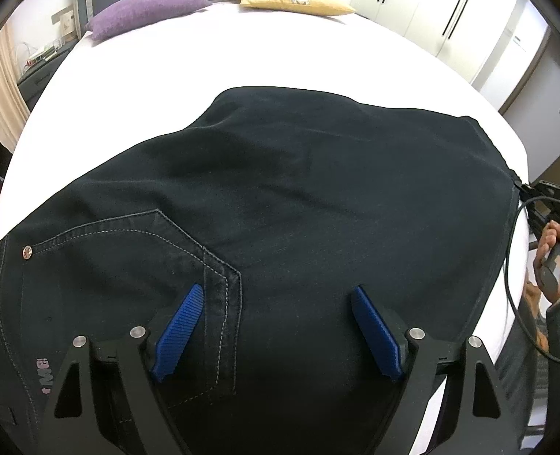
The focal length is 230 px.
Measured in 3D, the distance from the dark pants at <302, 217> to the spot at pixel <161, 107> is 22.7 cm.
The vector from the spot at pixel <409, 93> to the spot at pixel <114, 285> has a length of 58.6 cm.
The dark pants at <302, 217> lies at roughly 13.1 cm from the camera.
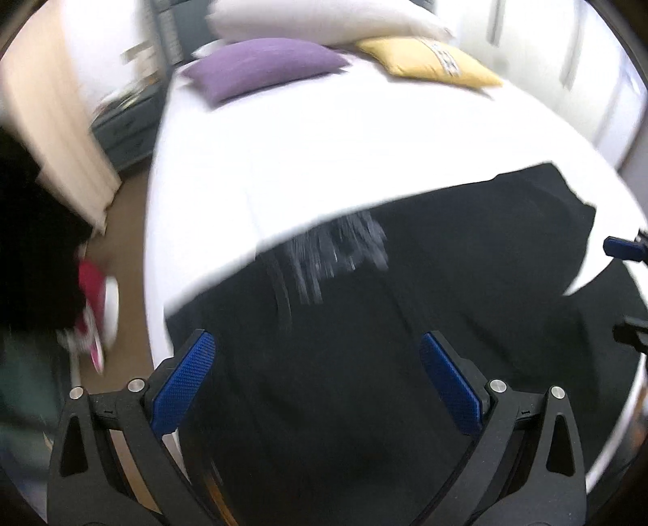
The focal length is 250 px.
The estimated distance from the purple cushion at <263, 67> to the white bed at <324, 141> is 39.5 cm.
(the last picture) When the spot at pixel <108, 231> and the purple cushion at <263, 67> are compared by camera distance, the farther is the spot at pixel <108, 231>.
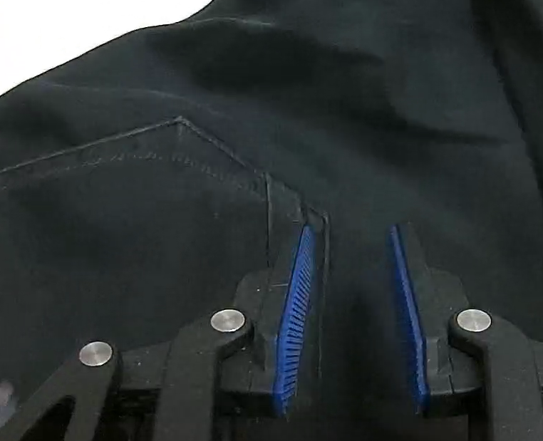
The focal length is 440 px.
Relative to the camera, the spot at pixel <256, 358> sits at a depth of 8.2 cm.
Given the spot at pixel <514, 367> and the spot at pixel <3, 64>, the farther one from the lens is the spot at pixel <3, 64>.
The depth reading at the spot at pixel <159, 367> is 8.2 cm.
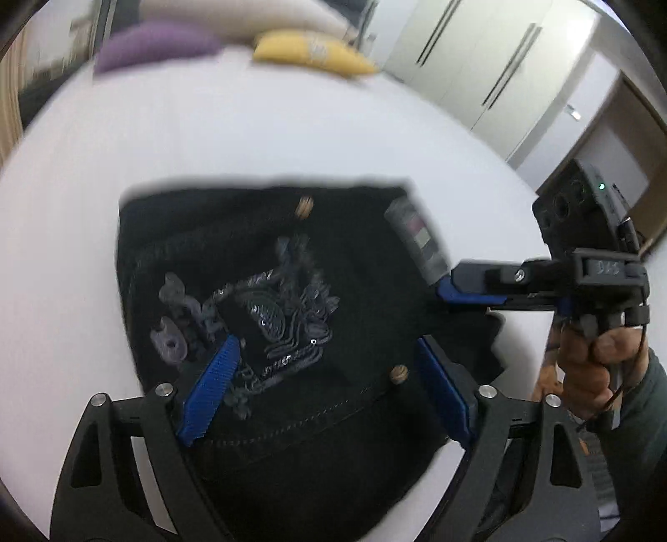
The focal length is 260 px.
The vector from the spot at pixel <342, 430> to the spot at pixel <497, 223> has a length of 52.8 cm.
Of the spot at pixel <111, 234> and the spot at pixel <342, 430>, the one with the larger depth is the spot at pixel <111, 234>.
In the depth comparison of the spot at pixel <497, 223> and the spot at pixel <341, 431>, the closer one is the spot at pixel <341, 431>.
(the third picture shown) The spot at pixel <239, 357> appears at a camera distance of 8.3 cm.
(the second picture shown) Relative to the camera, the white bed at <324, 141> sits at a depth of 38.7 cm.
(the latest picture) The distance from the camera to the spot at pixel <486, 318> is 16.1 cm.
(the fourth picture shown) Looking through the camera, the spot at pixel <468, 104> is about 207.0 cm away.
